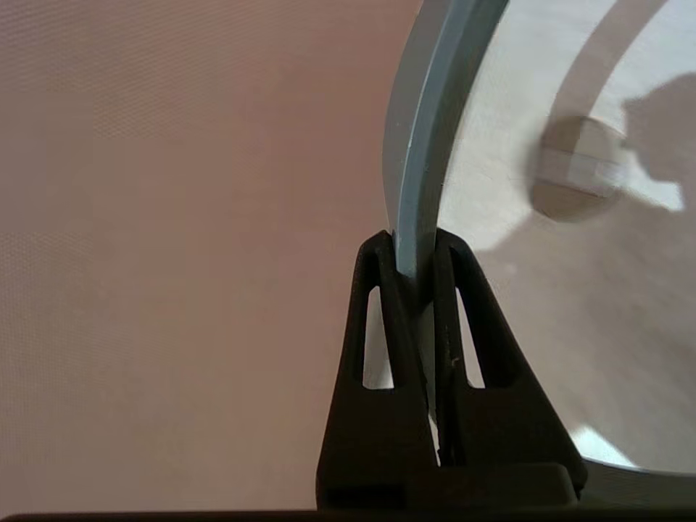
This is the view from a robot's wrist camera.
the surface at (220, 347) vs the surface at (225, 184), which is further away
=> surface at (220, 347)
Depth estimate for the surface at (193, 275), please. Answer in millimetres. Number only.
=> 246
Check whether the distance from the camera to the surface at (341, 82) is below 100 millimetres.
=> nope
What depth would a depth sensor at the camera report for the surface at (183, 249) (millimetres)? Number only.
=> 242
